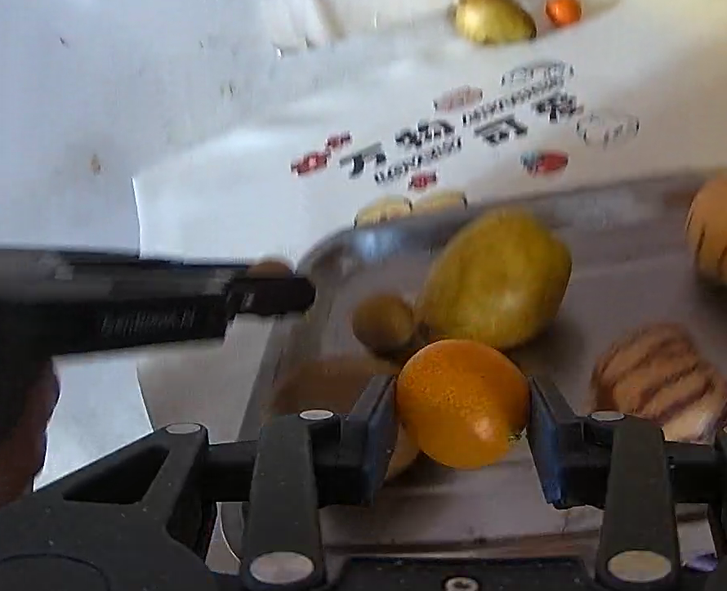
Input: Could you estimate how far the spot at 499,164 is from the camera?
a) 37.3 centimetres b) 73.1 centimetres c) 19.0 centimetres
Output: a
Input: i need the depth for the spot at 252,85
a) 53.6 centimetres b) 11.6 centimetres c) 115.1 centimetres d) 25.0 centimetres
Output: a
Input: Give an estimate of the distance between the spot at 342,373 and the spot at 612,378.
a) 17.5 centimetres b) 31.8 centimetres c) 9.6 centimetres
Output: c
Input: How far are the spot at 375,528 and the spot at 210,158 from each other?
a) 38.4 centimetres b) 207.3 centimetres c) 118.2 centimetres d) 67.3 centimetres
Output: a
